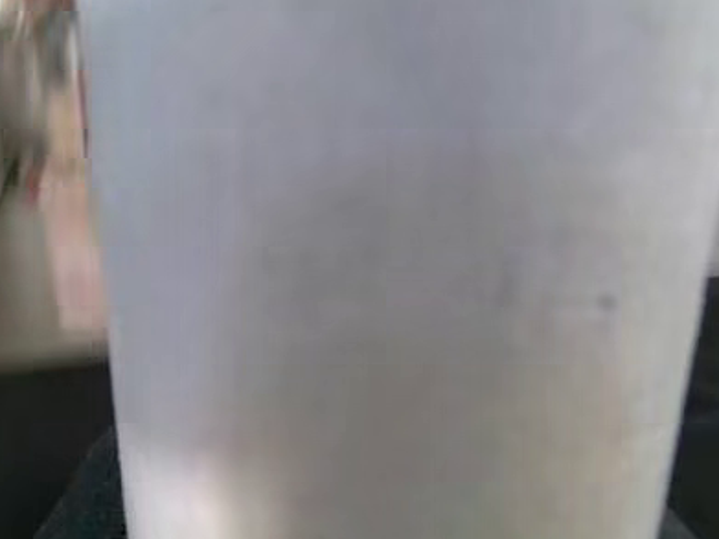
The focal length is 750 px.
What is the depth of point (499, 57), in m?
0.049
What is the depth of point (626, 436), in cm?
5.9
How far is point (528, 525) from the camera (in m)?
0.057
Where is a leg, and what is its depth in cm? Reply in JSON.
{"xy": [416, 319], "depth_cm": 5.4}
